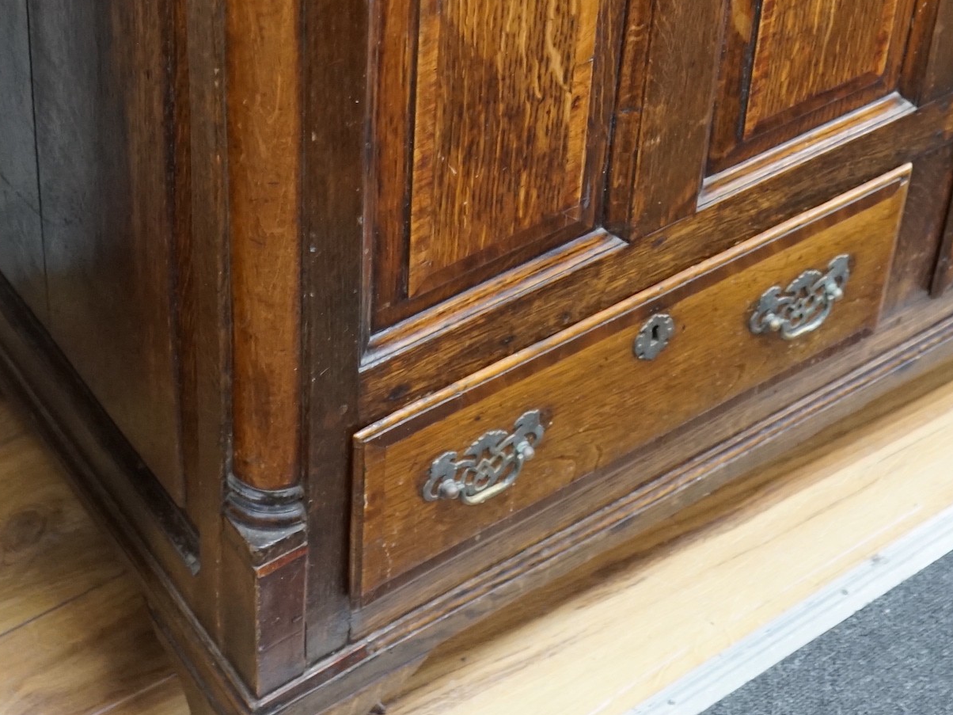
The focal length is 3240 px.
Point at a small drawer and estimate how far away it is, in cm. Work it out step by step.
Location: (616, 380)
Edges: (357, 526), (902, 211)
Size in the image = sqrt((902 - 357)^2 + (526 - 211)^2) = 629 px
Actual size ≈ 42.3 cm
Depth = focal length * actual size / size in the image = 3240 * 42.3 / 629 = 217.9 cm
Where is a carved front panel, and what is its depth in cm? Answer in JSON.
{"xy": [502, 18], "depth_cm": 191.4}
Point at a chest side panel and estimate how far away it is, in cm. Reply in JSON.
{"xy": [104, 83], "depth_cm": 196.9}
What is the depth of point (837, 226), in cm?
225.9
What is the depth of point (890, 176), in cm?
226.8
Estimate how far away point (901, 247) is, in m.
2.35
